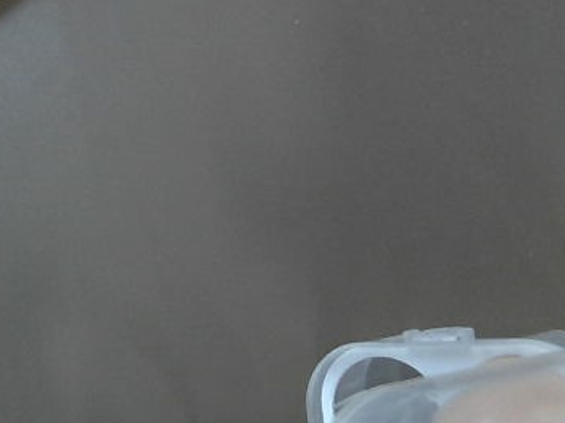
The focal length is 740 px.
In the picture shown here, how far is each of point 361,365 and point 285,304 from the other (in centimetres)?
4.7

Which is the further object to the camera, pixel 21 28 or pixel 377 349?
pixel 21 28

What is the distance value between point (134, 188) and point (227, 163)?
0.187 ft

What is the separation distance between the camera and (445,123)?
0.28 metres

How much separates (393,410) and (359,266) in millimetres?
82

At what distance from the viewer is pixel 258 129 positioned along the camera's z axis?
324 millimetres

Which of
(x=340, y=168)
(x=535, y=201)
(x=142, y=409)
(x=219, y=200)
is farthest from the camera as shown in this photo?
(x=142, y=409)

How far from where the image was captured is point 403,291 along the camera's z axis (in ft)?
0.95

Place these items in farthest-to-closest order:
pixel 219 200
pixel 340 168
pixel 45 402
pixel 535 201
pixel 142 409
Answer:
pixel 45 402 > pixel 142 409 > pixel 219 200 > pixel 340 168 > pixel 535 201

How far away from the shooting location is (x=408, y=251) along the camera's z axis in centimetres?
28.9

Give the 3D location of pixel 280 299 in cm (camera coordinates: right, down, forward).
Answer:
(-0.1, 3.8, 31.9)

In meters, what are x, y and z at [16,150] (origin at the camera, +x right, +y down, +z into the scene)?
(-0.146, -0.034, 0.404)

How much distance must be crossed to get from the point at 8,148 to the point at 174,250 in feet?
0.42

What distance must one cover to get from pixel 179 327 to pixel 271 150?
0.314 feet

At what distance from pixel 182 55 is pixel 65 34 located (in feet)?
0.26

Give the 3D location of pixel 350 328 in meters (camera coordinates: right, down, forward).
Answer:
(0.027, 0.048, 0.302)

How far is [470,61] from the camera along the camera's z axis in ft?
0.91

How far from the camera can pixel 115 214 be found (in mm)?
367

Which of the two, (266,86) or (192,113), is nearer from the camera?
(266,86)

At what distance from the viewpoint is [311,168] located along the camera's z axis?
12.22 inches

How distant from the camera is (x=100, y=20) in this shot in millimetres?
370

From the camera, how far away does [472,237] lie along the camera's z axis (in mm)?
277

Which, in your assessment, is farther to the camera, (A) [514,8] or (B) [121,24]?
(B) [121,24]
